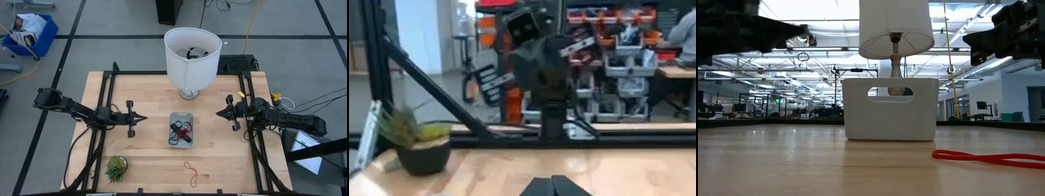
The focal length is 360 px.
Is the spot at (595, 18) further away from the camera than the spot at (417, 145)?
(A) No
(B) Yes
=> (B)
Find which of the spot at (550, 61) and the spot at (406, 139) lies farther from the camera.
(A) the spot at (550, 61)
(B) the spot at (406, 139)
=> (B)
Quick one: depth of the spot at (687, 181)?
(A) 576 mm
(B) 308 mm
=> (A)
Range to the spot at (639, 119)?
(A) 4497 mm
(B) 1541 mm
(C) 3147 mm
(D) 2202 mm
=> (D)
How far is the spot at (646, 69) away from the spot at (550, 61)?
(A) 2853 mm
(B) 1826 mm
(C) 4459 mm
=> (B)
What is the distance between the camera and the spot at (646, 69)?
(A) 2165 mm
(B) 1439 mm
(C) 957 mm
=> (A)
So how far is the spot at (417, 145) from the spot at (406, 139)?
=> 21 mm.
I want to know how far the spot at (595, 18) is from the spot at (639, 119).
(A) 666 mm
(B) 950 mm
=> (A)
